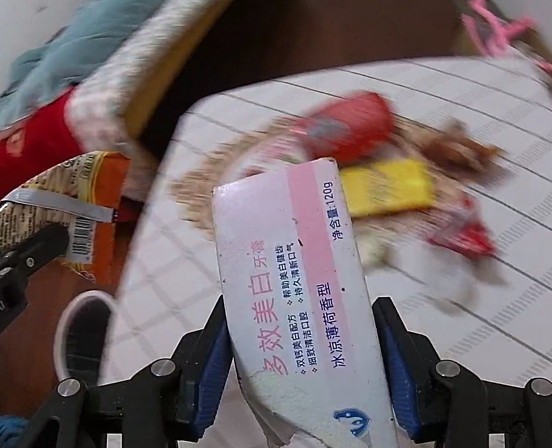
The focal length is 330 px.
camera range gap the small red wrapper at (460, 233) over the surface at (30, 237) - 8.7cm.
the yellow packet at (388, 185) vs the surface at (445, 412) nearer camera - The surface at (445, 412).
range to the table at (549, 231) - 22.7cm.
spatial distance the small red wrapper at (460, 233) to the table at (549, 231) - 9.8cm.
